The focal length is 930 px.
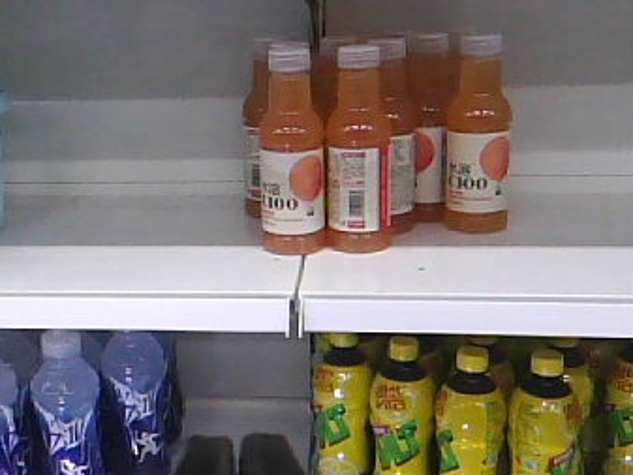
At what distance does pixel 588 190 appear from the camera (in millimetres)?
1108

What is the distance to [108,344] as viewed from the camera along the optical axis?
0.986m

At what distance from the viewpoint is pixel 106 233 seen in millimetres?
999

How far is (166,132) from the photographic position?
3.707 ft

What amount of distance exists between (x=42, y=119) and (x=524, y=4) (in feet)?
1.917

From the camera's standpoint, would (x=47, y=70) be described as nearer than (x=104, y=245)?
No

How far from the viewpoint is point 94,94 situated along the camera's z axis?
1.124 metres

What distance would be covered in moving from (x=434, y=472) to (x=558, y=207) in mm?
321

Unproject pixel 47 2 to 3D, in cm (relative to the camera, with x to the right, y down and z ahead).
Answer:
(-31.9, -27.9, 109.4)

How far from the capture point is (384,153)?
35.28 inches

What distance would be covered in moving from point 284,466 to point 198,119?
1.041 meters

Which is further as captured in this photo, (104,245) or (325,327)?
(104,245)

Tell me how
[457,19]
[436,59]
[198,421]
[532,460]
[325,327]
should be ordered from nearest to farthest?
[325,327] < [532,460] < [436,59] < [457,19] < [198,421]

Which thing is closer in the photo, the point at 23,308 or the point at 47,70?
the point at 23,308

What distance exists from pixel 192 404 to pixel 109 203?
299 mm

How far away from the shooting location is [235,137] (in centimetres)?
112.7

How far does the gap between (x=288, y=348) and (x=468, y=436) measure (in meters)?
0.350

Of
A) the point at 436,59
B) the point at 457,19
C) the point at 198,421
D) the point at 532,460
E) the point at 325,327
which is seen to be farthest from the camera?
the point at 198,421

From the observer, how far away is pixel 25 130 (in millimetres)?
1142

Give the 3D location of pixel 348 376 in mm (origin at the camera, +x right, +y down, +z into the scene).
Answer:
(32, 145, 963)

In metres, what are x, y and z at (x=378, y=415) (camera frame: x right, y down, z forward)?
(0.062, 0.182, 0.948)

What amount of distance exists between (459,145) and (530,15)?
21.7 cm

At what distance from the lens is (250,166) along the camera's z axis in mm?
1028
